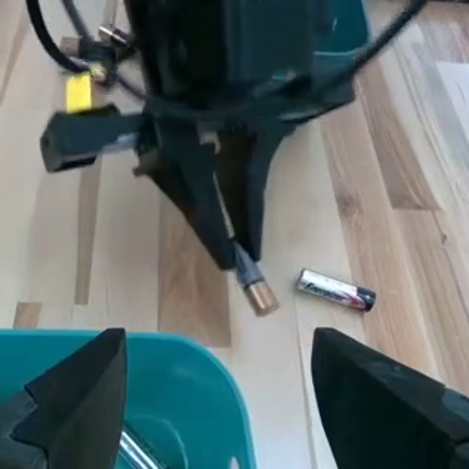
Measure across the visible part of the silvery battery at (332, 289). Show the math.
Actual size ~ 5.0 cm
Edge pixels: (297, 278), (373, 303)
Size in the image = sqrt((373 - 297)**2 + (303 - 278)**2) = 80 px
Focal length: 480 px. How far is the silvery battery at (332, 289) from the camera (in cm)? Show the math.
Distance from the camera = focal length * actual size / size in the image = 480 * 5.0 / 80 = 30.0 cm
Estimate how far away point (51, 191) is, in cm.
34.6
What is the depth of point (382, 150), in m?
0.395
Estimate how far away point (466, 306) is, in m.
0.325
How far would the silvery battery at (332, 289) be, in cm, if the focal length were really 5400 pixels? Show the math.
Distance from the camera = focal length * actual size / size in the image = 5400 * 5.0 / 80 = 337.5 cm
